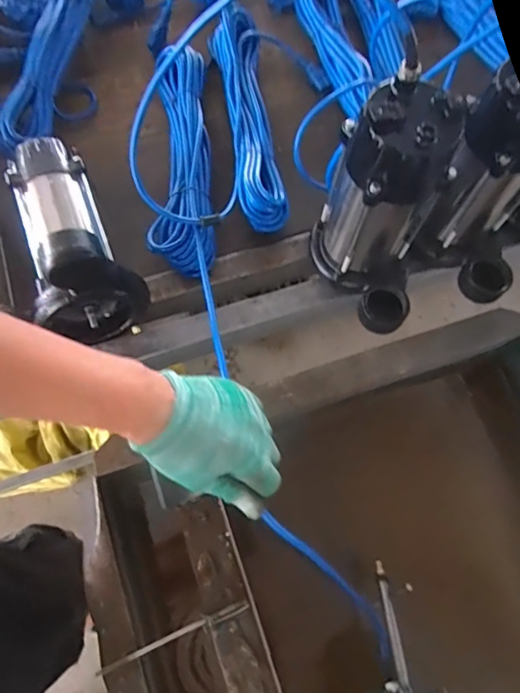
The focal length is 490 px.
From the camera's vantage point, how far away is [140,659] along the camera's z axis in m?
0.470

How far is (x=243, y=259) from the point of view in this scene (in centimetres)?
60.7

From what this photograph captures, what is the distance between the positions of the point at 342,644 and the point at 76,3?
0.944m

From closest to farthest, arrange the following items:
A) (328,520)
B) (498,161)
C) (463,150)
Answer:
(498,161) < (463,150) < (328,520)

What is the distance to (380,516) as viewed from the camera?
0.815 m

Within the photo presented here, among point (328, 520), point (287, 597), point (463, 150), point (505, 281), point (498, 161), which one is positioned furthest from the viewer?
point (328, 520)

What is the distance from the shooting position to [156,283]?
59.4cm

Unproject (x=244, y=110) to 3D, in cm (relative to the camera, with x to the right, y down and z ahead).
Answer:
(-2.0, -31.0, 63.9)

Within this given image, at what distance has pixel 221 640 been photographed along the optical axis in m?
0.472

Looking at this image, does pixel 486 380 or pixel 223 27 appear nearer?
pixel 223 27

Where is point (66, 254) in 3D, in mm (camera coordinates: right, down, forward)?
(-170, -80, 426)

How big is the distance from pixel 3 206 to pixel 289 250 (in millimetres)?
355

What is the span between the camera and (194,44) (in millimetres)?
676

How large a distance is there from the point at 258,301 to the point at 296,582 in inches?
17.75

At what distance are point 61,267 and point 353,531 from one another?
636 mm

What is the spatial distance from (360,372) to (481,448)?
353mm

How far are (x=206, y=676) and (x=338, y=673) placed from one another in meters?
0.224

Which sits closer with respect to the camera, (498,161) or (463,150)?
(498,161)

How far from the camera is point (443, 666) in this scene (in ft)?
2.267

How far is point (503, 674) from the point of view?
2.149 feet

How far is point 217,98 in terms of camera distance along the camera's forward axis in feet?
2.451

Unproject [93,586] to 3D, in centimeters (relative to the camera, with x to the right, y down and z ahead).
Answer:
(-16.7, 24.1, 48.8)

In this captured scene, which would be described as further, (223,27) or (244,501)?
(223,27)
